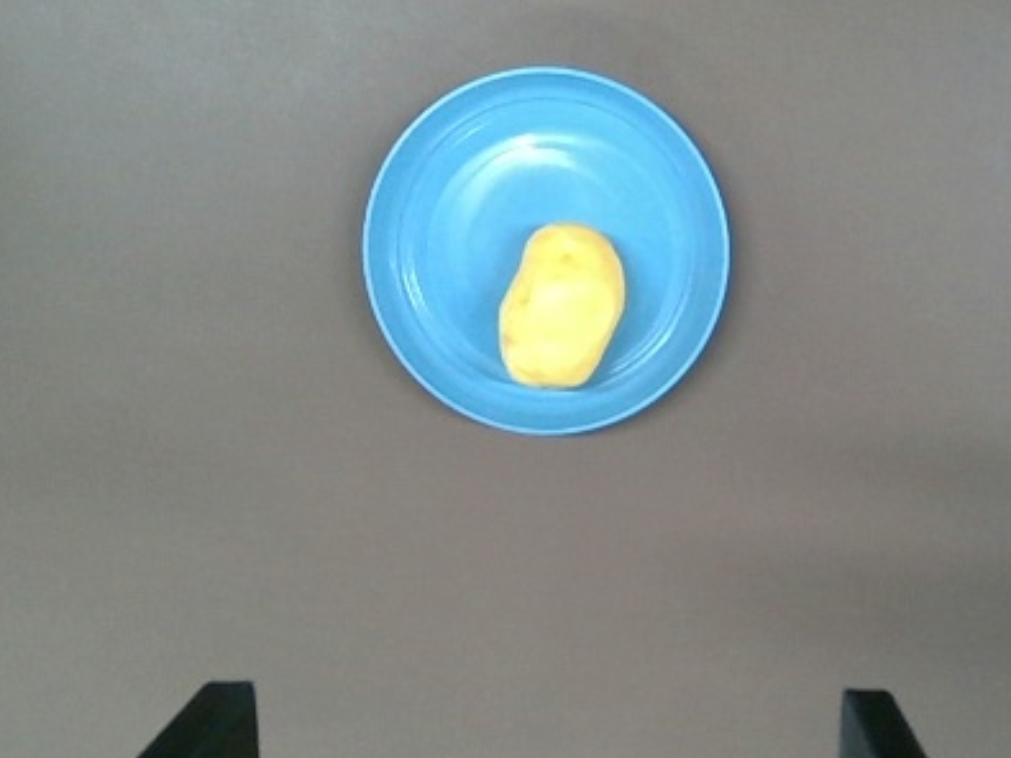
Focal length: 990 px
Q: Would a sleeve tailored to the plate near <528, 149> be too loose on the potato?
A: Yes.
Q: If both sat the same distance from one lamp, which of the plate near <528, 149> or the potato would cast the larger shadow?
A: The plate.
